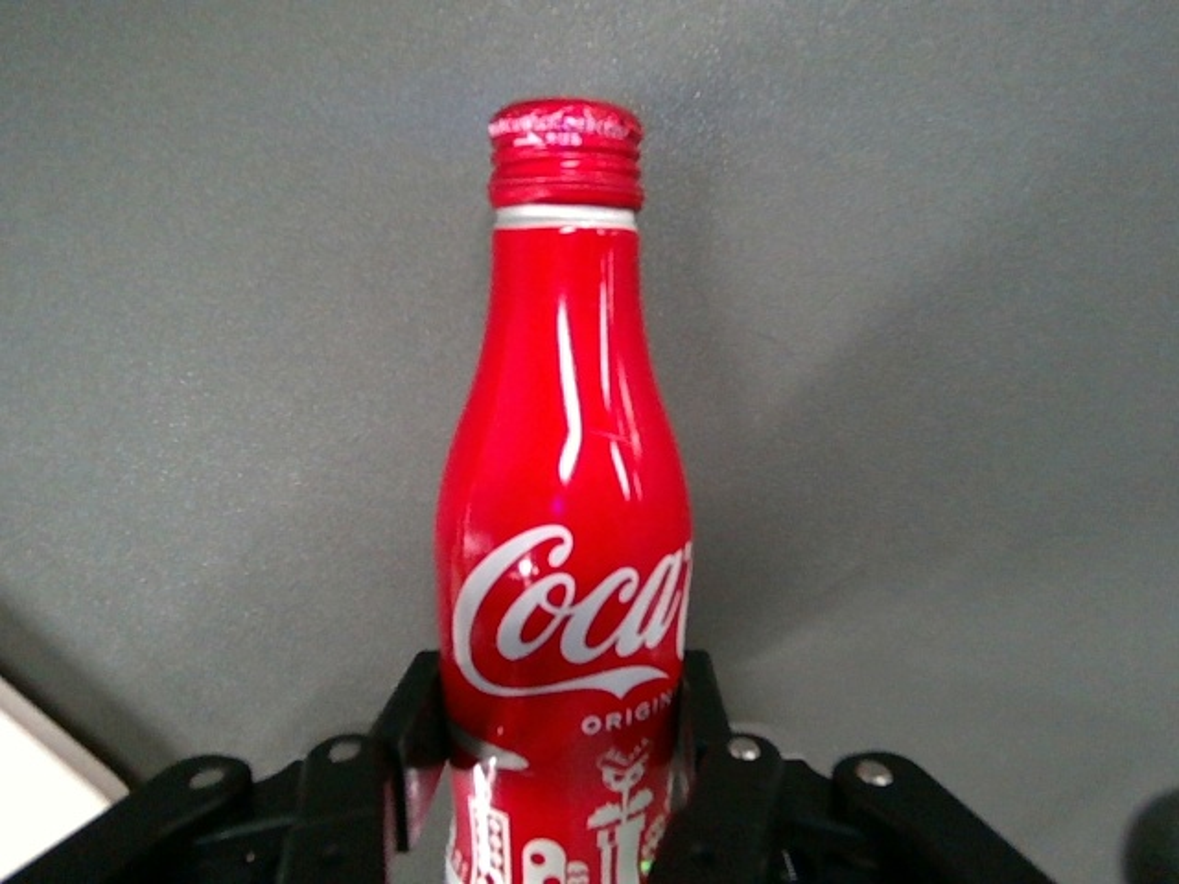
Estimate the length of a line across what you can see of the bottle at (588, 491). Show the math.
Real span ≈ 4.2 cm
Opposite edges: (441, 491), (686, 491)
Span in pixels = 686 − 441 = 245 px
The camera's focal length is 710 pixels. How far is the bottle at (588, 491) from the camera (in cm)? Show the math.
Depth = focal length × real span ÷ span in pixels = 710 × 4.2 ÷ 245 = 12.2 cm
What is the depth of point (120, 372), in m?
0.155
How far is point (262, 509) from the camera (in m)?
0.161
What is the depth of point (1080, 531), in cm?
16.6
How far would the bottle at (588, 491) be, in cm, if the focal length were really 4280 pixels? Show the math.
Depth = focal length × real span ÷ span in pixels = 4280 × 4.2 ÷ 245 = 73.4 cm
